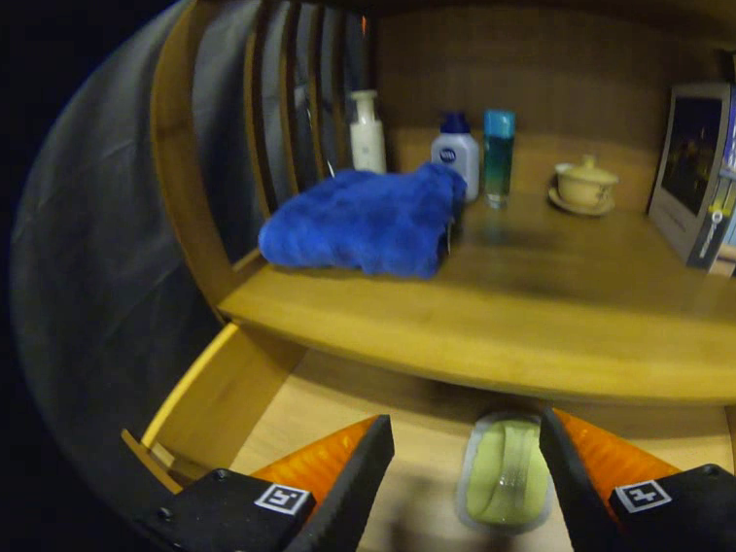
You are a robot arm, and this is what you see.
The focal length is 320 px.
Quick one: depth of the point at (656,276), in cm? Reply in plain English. From the viewpoint of this photo, the point at (656,276) is 20cm away.
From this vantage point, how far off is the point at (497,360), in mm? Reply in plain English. Along the camera's viewing axis, the point at (497,360) is 168mm out.
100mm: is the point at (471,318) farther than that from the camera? yes
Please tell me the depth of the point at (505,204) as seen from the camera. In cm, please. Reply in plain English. The camera sees the point at (505,204) at a depth of 37cm.
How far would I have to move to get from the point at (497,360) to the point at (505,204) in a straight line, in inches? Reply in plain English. Measured point to point, the point at (497,360) and the point at (505,204) are 11in apart.
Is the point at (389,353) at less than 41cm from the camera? yes
